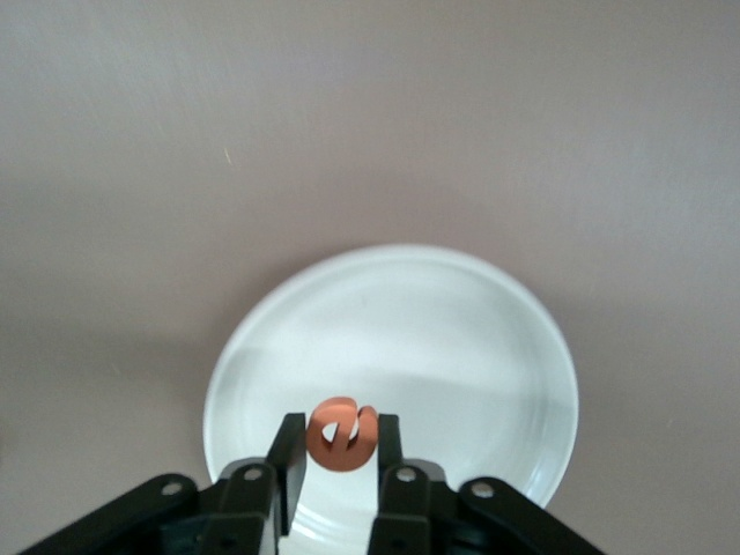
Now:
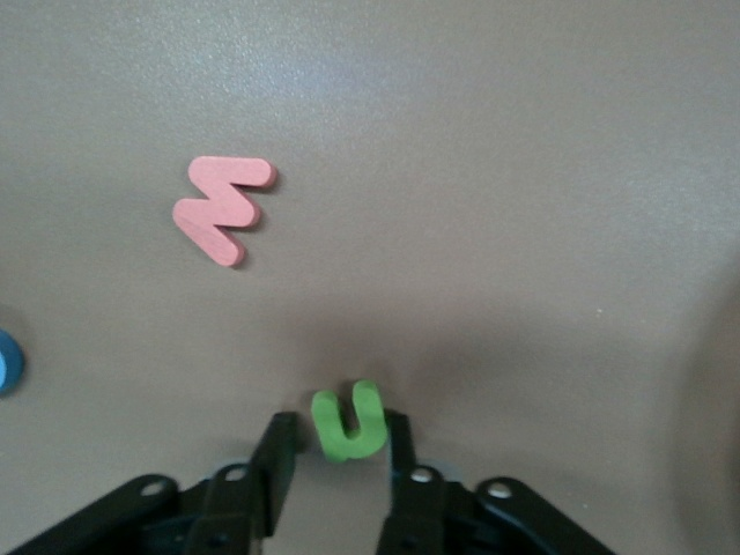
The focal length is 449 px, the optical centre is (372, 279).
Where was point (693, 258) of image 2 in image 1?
[169, 334]
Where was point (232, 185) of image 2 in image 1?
out of view
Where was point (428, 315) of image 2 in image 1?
[1, 387]
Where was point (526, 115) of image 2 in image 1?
[33, 259]
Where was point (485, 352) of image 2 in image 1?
[47, 405]
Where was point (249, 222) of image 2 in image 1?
out of view
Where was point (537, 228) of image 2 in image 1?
[60, 327]
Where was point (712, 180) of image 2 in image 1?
[168, 286]
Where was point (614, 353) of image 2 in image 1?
[134, 397]
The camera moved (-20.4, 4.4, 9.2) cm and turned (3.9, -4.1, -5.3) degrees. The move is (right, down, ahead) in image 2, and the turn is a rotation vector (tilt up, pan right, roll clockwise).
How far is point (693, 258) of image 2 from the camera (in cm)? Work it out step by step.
In image 1: (169, 334)
Lens distortion: small
Without the rotation = (169, 334) rotated by (-3.9, 4.1, 5.3) degrees = (199, 346)
Shift in x = 199 - 693 = -494 px
Pixels from centre = 199 - 372 = -173 px
Depth = (focal length * move right - pixels from centre * move ahead) / shift = (449 * (-20.4) - (-173) * 9.2) / (-494) = (-9159.6 - (-1591.6)) / (-494) = -7568 / (-494) = 15.3 cm
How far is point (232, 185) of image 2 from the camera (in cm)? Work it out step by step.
In image 1: out of view, so can't triangulate
Depth by eye: about 14.2 cm
